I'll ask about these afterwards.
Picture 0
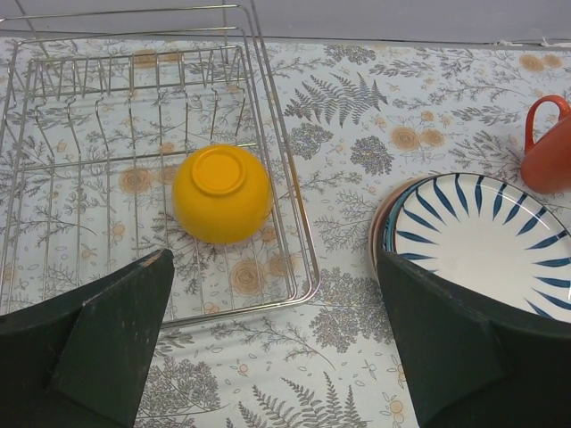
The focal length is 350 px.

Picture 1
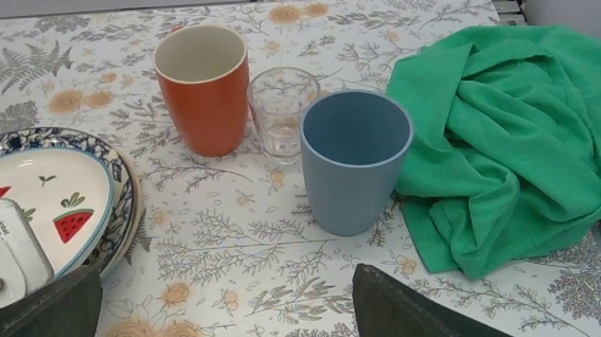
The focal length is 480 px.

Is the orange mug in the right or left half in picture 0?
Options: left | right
right
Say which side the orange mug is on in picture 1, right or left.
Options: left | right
left
